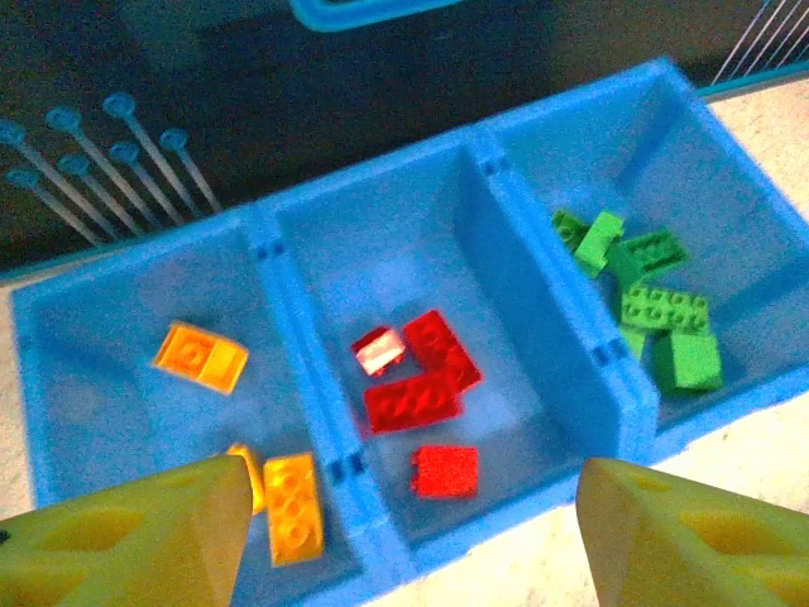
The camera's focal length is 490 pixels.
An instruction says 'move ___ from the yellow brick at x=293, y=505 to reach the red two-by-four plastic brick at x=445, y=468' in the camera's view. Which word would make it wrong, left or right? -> Left.
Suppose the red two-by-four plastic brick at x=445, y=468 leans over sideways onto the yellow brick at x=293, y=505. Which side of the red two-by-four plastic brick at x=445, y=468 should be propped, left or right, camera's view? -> Left.
